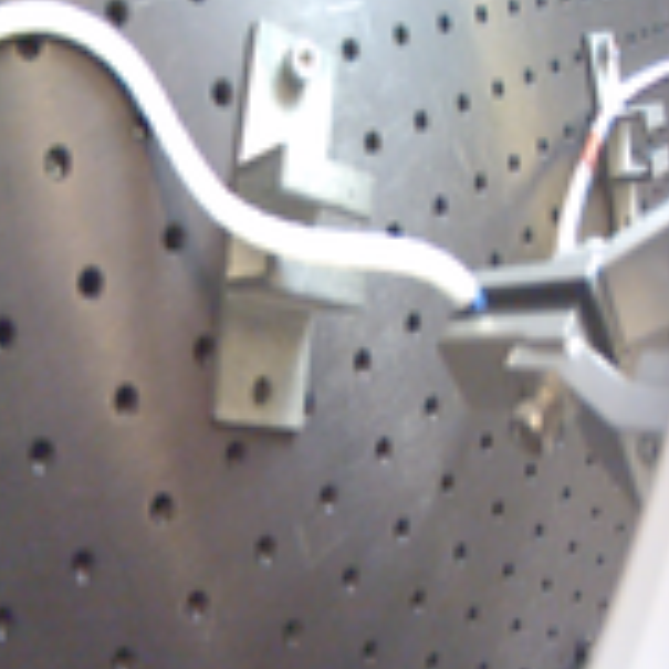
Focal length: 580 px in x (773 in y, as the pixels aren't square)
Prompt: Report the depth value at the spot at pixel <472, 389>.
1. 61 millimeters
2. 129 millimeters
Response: 2

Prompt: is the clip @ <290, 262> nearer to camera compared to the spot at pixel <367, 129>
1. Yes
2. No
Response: 1

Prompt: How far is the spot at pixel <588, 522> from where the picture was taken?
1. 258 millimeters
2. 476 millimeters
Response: 1

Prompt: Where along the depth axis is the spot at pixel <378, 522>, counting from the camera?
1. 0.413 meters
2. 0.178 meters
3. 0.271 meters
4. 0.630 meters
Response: 2

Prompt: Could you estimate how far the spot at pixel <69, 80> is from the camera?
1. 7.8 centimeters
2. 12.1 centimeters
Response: 2

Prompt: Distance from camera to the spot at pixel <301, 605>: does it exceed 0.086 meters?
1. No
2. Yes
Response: 2

